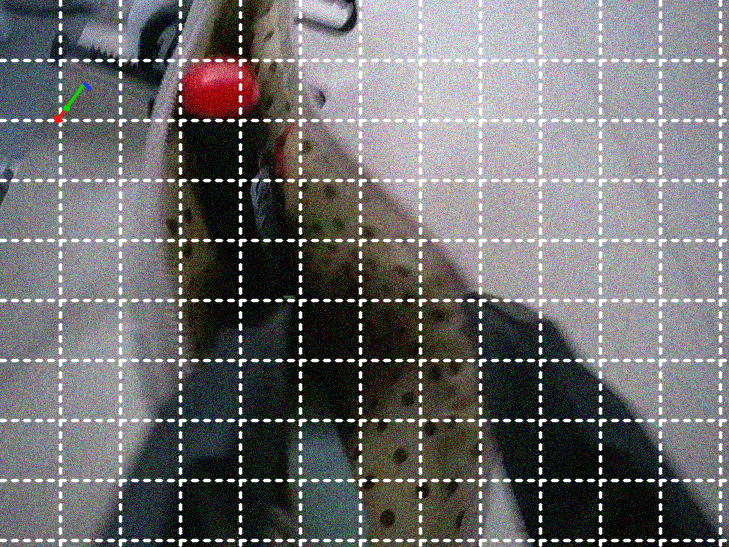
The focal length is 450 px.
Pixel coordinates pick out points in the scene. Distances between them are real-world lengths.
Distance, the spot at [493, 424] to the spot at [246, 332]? 50 millimetres
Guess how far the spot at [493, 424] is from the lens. 86 millimetres
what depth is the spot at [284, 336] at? 86 millimetres
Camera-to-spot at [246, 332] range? 78 millimetres
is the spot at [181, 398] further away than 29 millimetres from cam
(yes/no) Yes
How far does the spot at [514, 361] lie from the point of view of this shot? 74 millimetres
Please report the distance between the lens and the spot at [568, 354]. 75 millimetres
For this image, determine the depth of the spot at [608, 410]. 65 millimetres
